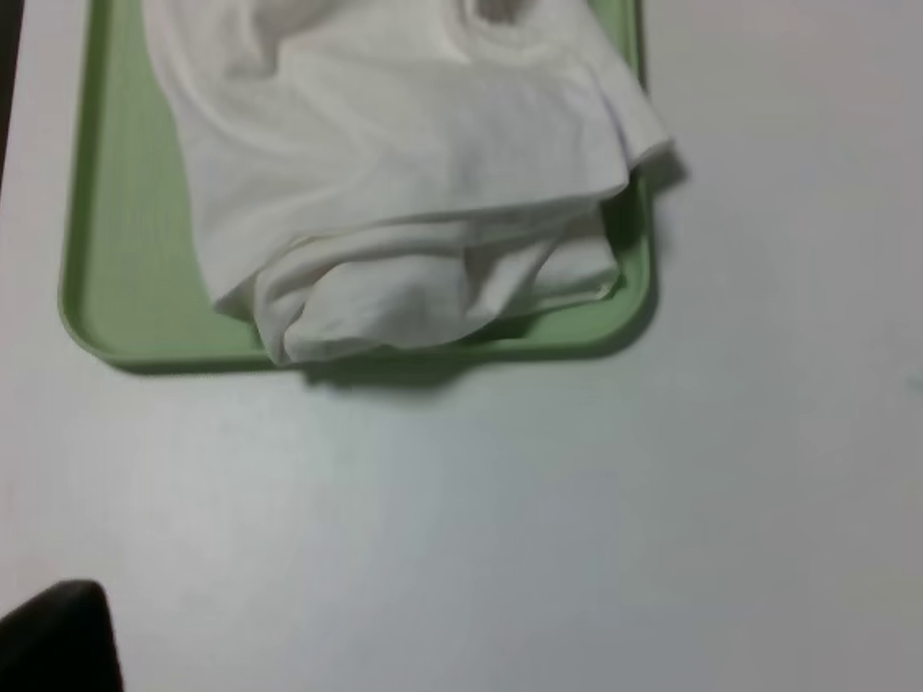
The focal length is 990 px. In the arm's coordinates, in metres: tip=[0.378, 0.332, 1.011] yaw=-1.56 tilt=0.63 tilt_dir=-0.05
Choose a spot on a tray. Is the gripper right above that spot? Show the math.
Tray: pixel (105, 318)
Going straight down, the gripper lands at: (466, 632)
Offset right in the picture ~ -0.160 m
Offset up in the picture ~ 0.138 m
Picture right, in the arm's axes = (cos(yaw), sin(yaw)) = (cos(-1.56), sin(-1.56)) = (0.011, -1.000)
Picture up, in the arm's axes = (-sin(yaw), cos(yaw)) = (1.000, 0.011)
Move = offset right * picture right + offset up * picture up = -0.160 * (0.011, -1.000) + 0.138 * (1.000, 0.011) = (0.136, 0.162) m
New position = tip + move = (0.378, 0.332) + (0.136, 0.162) = (0.514, 0.494) m
Distance to move = sqrt(0.136**2 + 0.162**2) = 0.212 m
Lined up (within 0.02 m)? 0.212 >= 0.02, so no
